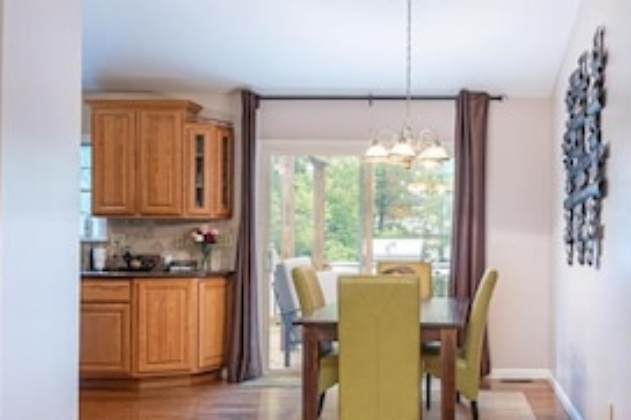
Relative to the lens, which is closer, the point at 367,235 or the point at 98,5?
the point at 98,5

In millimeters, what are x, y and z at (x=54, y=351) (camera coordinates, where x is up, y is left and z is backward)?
(-790, 1374, -4296)

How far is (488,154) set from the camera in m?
6.28

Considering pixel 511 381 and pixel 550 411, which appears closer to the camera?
pixel 550 411

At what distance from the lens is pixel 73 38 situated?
15.0ft

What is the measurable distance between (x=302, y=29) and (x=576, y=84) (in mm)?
2029

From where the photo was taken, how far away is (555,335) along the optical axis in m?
5.72

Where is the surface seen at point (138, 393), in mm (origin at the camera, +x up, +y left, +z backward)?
(-1461, 1332, -6004)

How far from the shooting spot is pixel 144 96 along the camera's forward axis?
6725 millimetres

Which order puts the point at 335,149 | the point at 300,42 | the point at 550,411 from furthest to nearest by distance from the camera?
the point at 335,149 > the point at 300,42 > the point at 550,411

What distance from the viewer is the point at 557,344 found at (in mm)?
5516

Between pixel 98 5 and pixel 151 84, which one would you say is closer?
pixel 98 5

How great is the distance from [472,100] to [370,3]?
182 centimetres

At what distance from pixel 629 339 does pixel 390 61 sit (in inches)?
138

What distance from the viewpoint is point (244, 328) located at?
6.46 meters

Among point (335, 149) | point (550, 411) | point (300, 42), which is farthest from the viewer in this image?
point (335, 149)

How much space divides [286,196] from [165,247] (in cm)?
116

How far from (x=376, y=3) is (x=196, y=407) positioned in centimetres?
312

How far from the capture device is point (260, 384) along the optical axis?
6.19m

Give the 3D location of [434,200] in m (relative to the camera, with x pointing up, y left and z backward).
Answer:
(0.09, -1.15, -6.63)

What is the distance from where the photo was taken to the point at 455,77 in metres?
6.05

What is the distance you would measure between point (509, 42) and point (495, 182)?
1.45 m

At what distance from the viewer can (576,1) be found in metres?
4.52
